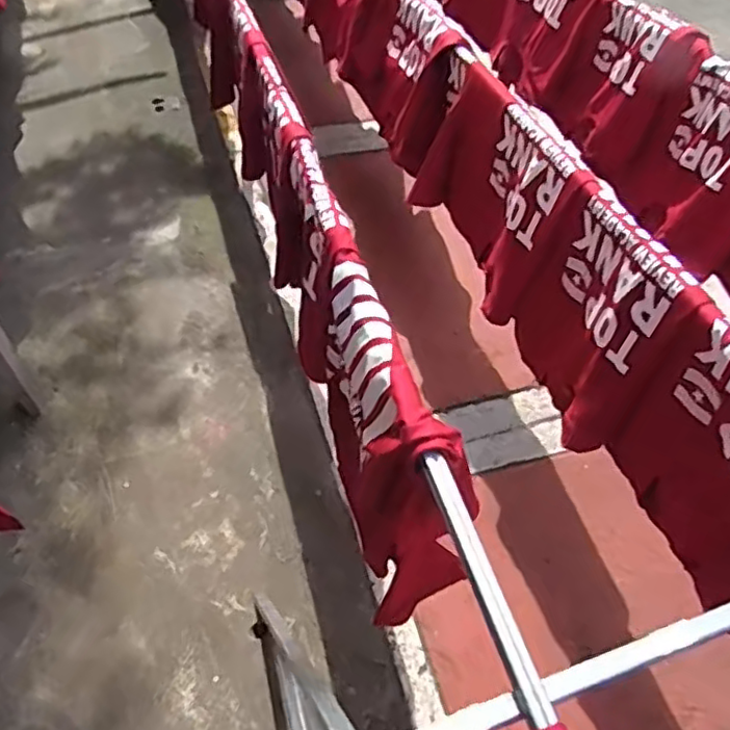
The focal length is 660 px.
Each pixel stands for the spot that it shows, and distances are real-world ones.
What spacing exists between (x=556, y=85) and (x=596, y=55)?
5.18 inches

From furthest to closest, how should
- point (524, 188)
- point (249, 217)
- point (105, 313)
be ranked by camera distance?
1. point (249, 217)
2. point (105, 313)
3. point (524, 188)

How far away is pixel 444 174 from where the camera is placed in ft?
4.721

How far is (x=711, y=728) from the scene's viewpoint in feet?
3.760

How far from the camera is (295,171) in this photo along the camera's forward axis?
101.6cm

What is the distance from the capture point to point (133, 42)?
8.378ft

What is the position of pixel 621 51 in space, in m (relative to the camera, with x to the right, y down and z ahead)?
(0.595, -0.728, 1.542)

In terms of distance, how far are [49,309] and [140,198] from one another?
468mm

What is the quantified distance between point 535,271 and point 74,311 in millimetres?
1149

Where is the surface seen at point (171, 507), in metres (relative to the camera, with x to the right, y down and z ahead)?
(-0.398, 0.293, 1.363)

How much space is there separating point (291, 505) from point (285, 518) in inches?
1.24

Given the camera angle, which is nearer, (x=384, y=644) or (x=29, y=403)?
(x=384, y=644)

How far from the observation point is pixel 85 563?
1.288m

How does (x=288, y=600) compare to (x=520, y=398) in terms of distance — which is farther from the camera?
(x=520, y=398)

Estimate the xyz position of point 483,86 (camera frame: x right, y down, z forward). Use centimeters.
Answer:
(23.1, -54.5, 130.0)

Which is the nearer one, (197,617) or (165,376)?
(197,617)

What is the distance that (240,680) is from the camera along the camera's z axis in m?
1.172

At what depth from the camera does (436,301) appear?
182.2 centimetres

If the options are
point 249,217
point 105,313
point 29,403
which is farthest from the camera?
point 249,217

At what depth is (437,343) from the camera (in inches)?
69.98

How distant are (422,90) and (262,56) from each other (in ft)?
1.355

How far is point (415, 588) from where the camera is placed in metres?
0.976

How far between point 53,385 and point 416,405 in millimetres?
1128
